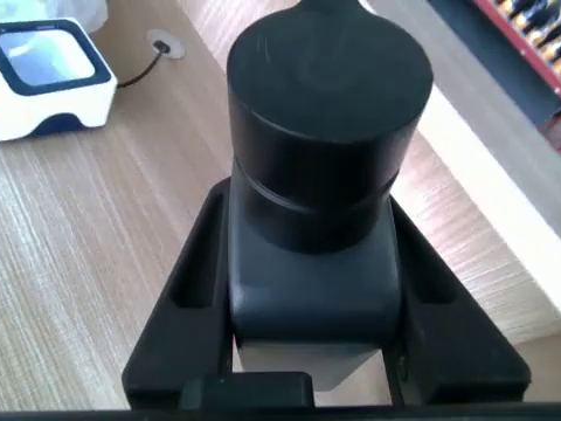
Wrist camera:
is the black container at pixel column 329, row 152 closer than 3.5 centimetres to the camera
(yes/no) no
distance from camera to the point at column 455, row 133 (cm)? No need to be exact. roughly 27 centimetres
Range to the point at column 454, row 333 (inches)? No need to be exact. roughly 3 inches
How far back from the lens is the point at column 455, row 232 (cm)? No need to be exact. roughly 43 centimetres
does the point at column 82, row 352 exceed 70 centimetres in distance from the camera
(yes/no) no
